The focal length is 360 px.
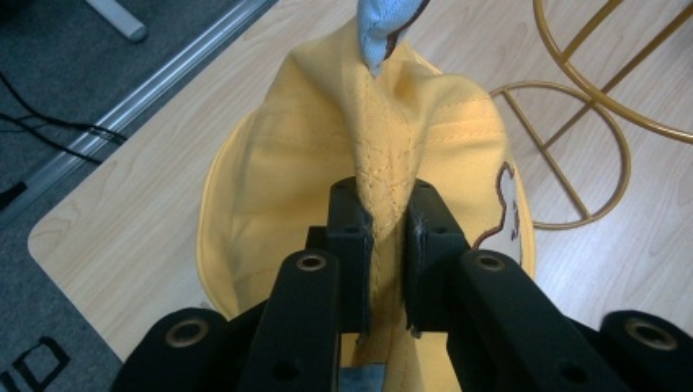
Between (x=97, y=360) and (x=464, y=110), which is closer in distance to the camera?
(x=464, y=110)

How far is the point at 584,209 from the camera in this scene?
0.328 meters

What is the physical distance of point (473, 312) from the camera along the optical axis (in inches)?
2.53

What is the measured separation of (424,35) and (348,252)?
389 millimetres

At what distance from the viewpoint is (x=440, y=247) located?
0.079 meters

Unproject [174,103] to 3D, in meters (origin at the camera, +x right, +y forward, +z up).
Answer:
(-0.193, 0.395, 0.104)

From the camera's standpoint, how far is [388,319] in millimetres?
92

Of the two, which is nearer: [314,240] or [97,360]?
[314,240]

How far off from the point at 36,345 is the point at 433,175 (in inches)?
47.36

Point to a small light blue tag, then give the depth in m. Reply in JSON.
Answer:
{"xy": [380, 28], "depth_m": 0.094}

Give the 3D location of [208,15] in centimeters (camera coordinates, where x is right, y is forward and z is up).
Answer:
(-48.3, 123.2, 63.3)

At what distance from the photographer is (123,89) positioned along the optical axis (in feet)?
3.787

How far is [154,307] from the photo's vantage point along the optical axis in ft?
1.066

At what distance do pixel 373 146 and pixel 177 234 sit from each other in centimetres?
31.0

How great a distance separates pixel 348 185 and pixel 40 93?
1.502 meters

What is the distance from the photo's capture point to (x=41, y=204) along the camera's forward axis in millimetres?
1034

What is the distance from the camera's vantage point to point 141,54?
1.195 metres
